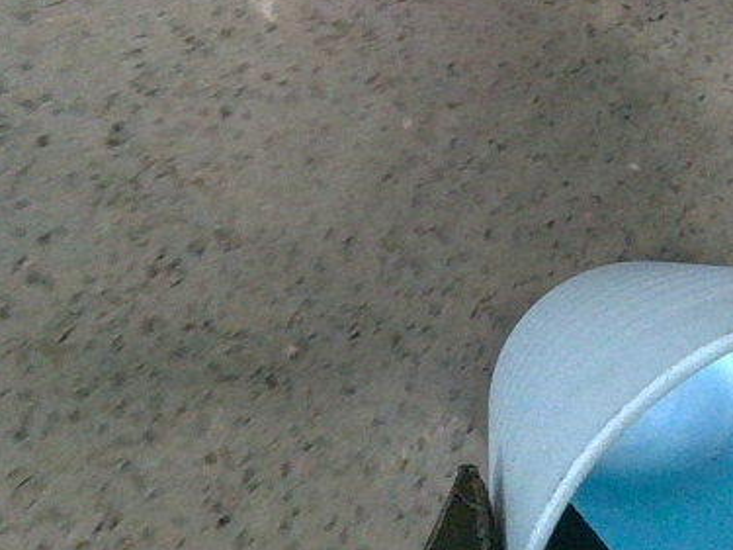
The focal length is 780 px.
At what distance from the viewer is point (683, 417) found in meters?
0.15

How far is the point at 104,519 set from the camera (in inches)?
5.83

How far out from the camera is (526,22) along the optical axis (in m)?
0.18

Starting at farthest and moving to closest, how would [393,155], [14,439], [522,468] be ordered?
[393,155] > [14,439] > [522,468]

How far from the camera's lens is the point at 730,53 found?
18.6 centimetres

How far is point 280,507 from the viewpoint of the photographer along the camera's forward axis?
0.501ft

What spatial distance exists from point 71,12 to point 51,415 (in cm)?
8.0

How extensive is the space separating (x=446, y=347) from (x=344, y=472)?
3.3cm

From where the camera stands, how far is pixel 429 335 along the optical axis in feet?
0.53

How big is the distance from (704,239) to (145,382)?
0.13m

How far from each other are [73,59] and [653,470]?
0.470 feet

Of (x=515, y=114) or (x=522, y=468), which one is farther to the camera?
(x=515, y=114)

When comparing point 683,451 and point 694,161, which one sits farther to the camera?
point 694,161

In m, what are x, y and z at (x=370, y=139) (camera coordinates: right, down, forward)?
(0.001, -0.029, 0.168)

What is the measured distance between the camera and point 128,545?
148mm

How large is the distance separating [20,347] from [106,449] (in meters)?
0.03

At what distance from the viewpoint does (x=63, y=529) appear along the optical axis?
14.7cm

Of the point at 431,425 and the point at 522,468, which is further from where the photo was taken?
the point at 431,425

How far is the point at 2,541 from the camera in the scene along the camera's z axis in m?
0.14

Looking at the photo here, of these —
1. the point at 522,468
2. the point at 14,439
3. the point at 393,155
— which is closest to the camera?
the point at 522,468

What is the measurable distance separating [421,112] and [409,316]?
0.146 feet

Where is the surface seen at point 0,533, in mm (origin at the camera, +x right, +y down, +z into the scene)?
(-66, 47, 145)

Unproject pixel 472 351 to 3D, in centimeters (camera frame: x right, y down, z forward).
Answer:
(2.3, 1.6, 16.4)
